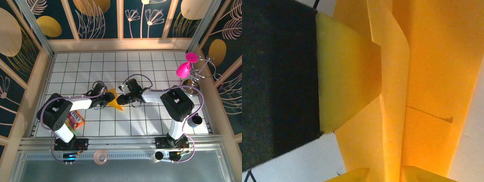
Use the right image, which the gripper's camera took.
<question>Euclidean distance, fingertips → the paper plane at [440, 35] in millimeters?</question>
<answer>approx 66 mm</answer>
